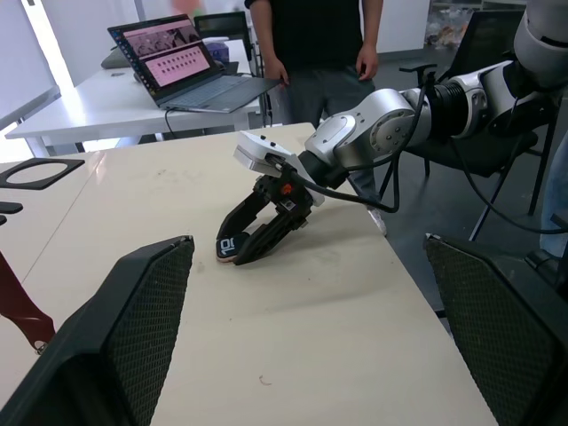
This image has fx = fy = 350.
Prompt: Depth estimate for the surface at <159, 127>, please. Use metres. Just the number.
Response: 0.932

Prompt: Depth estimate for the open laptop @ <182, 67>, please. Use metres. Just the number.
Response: 0.986

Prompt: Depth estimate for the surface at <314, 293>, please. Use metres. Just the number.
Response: 0.337

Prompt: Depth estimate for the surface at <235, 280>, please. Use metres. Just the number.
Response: 0.357

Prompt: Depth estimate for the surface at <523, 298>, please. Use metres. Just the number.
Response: 0.065

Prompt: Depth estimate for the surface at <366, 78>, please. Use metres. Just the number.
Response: 1.131

